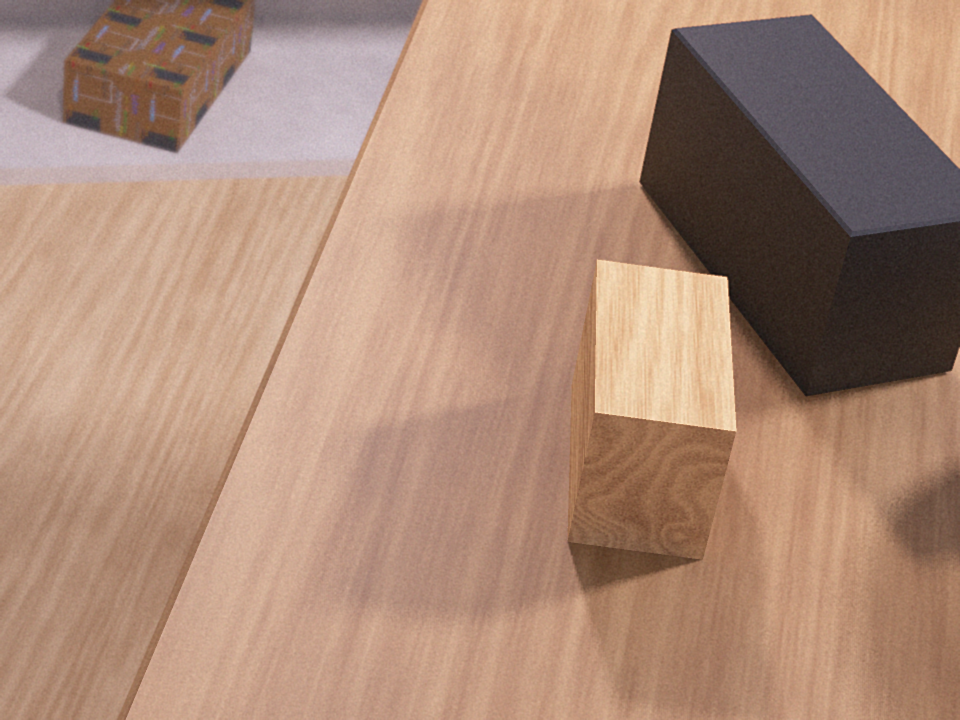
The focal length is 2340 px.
The z-distance from the camera to the box located at 809,201 is 510 millimeters.
In camera coordinates, the block located at 651,410 has a depth of 458 millimeters.
The depth at the point at 93,125 is 1843 millimeters.
Looking at the point at 599,484 and the point at 142,573, the camera sits closer to the point at 599,484.
